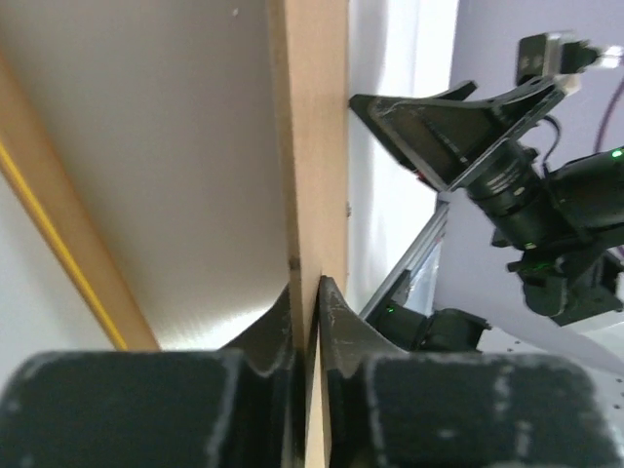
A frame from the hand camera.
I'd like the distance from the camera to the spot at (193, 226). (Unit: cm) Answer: 23.2 cm
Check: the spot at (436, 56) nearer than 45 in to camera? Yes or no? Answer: yes
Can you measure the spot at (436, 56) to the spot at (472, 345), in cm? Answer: 38.7 cm
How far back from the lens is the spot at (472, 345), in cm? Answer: 50.1 cm
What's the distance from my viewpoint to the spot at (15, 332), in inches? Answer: 6.4 in
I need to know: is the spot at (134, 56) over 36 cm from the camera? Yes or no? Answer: no
